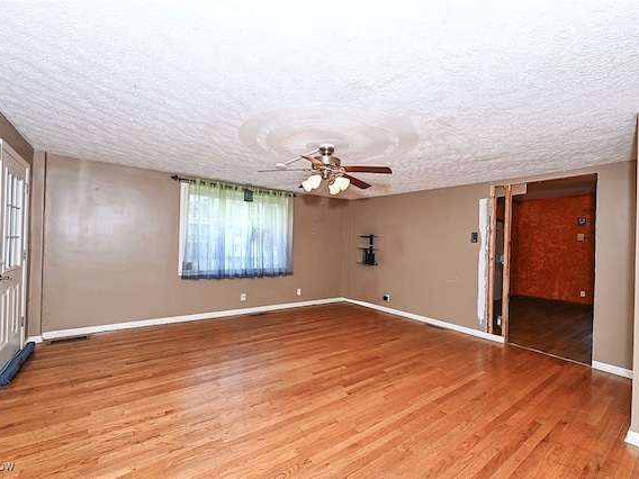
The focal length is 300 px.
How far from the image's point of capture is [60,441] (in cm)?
189

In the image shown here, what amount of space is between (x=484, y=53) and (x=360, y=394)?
8.63 feet

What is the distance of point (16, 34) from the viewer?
1.45 meters

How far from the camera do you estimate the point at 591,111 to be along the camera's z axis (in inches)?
86.7

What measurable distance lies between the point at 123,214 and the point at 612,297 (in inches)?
245

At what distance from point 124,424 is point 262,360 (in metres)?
1.46

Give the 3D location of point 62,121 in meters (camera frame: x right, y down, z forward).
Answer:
(-2.27, -1.04, 2.60)

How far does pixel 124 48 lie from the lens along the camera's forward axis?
1547mm

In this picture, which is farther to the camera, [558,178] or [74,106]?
[558,178]

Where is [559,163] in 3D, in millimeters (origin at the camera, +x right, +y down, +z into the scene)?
(2775, -880, 3577)

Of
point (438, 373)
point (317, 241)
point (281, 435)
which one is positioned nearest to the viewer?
point (281, 435)

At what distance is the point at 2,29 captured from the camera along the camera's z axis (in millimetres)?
1421

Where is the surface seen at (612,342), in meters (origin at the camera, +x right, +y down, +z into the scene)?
(3.26, 1.15, 3.46)

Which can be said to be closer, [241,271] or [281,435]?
[281,435]

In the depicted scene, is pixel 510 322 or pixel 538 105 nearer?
pixel 538 105

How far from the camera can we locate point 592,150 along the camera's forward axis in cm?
306

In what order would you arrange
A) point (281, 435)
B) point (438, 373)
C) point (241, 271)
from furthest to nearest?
point (241, 271)
point (438, 373)
point (281, 435)

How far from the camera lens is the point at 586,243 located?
6.60 m

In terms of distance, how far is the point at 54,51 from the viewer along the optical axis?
1574 millimetres

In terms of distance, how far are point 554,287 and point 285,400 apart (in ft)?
24.1

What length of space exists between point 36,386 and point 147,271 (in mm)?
2033

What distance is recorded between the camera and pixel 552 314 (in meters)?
5.94

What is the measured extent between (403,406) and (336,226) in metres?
4.50
